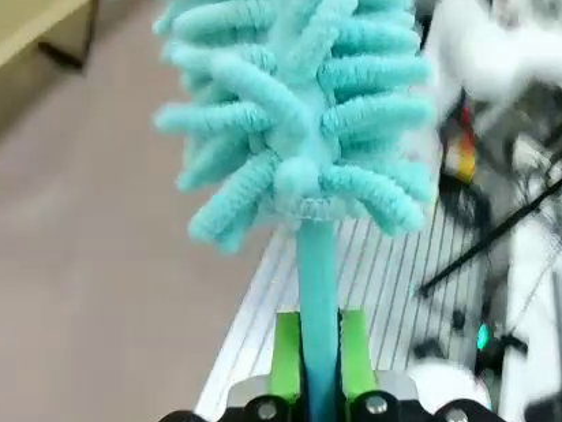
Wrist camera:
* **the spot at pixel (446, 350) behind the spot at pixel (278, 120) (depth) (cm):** 82
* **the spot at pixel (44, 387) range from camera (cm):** 49
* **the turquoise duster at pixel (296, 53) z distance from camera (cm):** 11
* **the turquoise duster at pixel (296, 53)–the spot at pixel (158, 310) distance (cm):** 54
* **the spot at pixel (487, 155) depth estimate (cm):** 118
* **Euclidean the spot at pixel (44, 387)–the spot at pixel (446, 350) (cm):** 74
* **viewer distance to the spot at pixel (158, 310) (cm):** 60
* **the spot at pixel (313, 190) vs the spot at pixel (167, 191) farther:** spot at pixel (167, 191)
